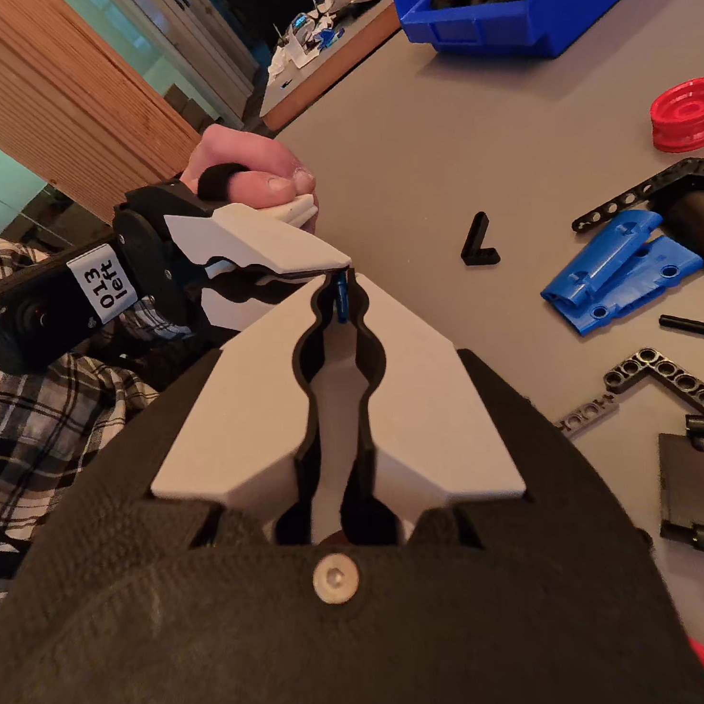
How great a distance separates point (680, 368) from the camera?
0.155 metres

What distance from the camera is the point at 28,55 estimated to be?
442 millimetres

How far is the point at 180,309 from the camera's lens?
0.221 m

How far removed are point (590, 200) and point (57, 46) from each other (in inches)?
26.82

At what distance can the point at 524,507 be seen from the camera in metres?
0.066

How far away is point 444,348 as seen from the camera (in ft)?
0.317

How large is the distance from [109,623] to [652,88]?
1.119 feet

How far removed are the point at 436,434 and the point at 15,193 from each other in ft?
10.053

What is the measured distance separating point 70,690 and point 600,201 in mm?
271

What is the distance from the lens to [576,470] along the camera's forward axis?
0.071m

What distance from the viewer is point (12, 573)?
8.88 inches

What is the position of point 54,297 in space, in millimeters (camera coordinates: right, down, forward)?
(-151, -29, 188)

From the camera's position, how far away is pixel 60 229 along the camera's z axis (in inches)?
95.58

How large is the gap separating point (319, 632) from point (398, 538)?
6.38 inches

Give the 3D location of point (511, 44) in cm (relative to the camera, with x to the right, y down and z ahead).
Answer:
(13.9, -26.9, 31.2)

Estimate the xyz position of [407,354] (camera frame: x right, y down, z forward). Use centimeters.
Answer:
(1.3, 0.0, 9.4)

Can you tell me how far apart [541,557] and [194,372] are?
7.3 cm

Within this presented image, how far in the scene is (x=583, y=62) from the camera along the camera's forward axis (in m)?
0.272
